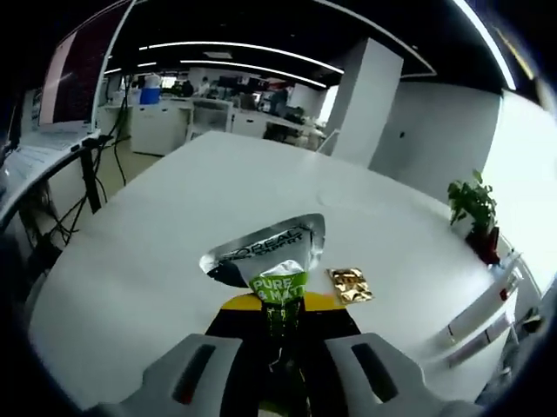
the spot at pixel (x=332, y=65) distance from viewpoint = 3.471 m
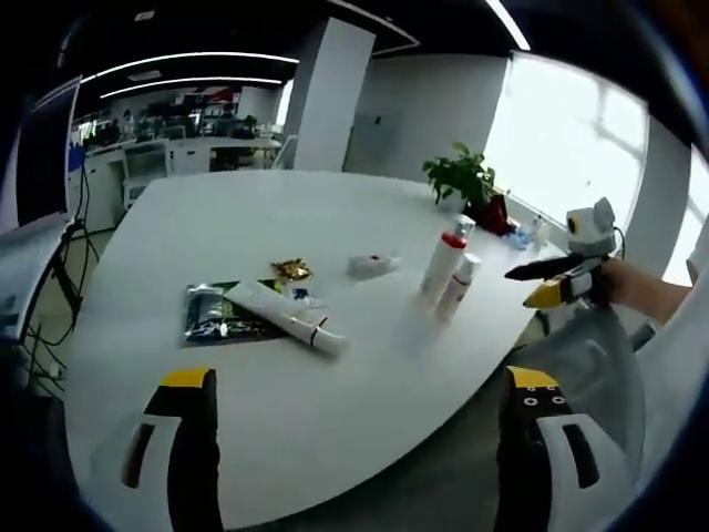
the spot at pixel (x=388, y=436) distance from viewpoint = 0.202 m
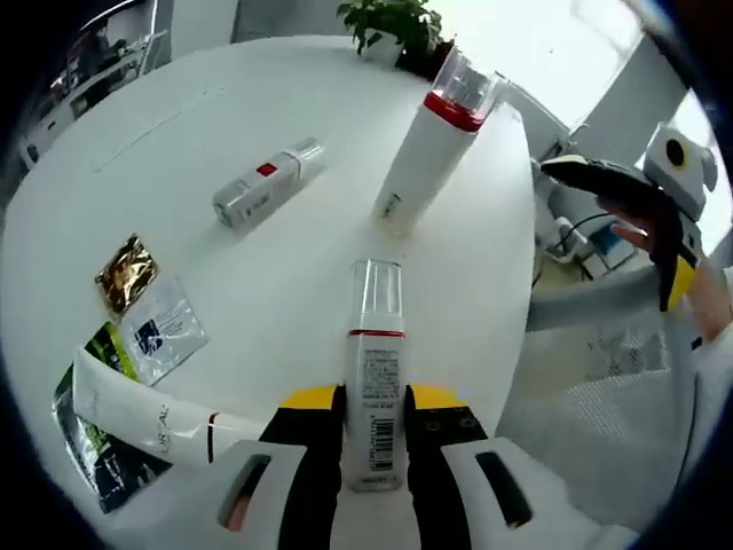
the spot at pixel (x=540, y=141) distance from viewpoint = 1.479 m
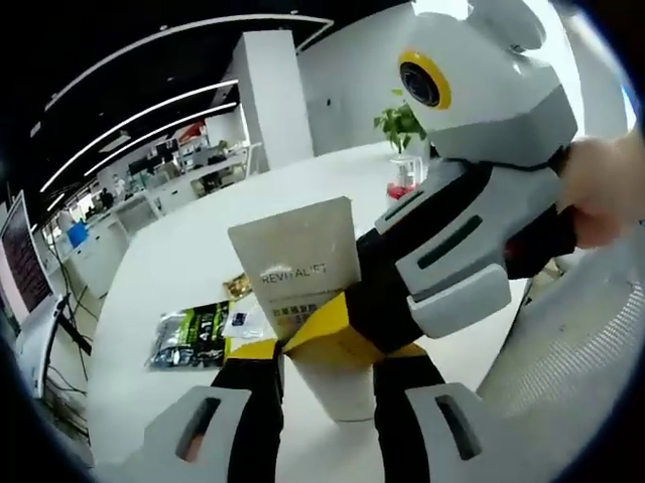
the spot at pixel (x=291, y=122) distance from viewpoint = 2.622 m
